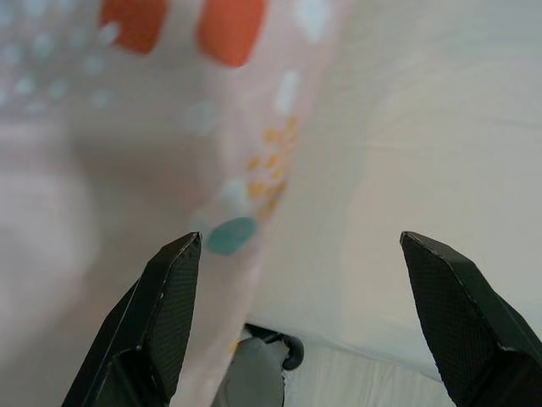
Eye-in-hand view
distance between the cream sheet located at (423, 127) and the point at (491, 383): 21 centimetres
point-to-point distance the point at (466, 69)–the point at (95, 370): 29 centimetres
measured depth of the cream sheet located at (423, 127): 25 centimetres
